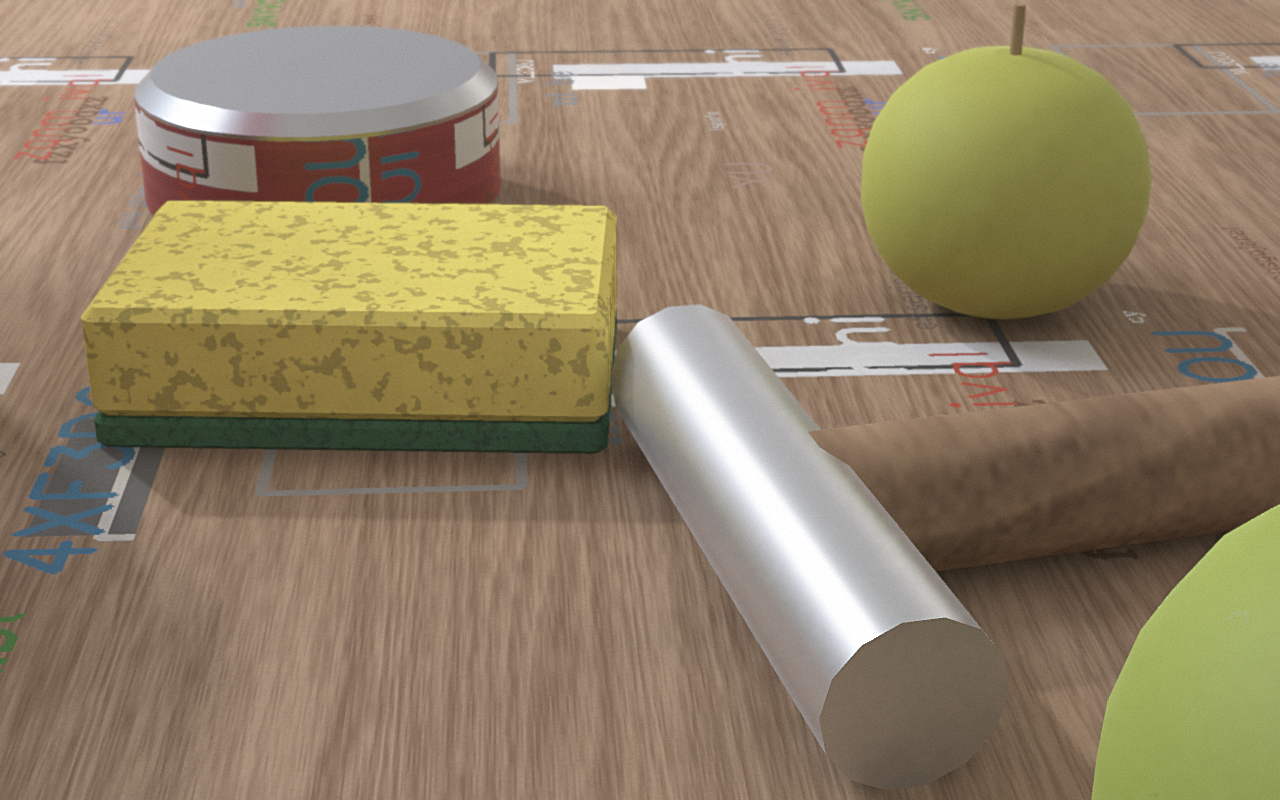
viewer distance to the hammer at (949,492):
29.6 centimeters
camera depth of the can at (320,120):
42.1 centimeters
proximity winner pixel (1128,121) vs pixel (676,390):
pixel (676,390)
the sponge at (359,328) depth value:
33.9 centimeters
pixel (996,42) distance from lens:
61.6 centimeters
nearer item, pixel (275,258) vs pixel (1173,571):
pixel (1173,571)
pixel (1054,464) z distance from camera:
30.1 centimeters
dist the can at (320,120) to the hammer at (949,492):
18.7 centimeters
